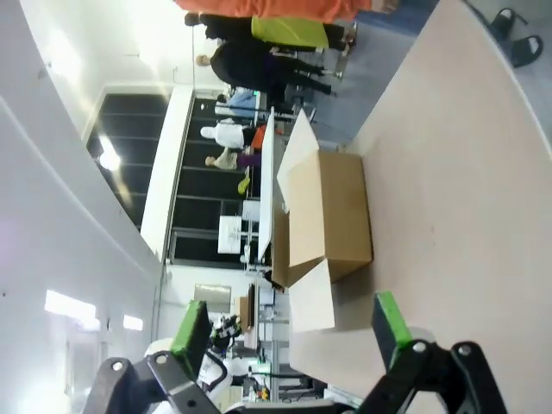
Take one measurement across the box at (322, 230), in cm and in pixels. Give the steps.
Physical span: about 37.1 cm
Edges: (322, 151), (322, 328)
Apparent span = 328 - 151 = 177 px
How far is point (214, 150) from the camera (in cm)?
575.3
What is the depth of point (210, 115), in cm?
583.1
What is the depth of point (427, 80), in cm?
43.7
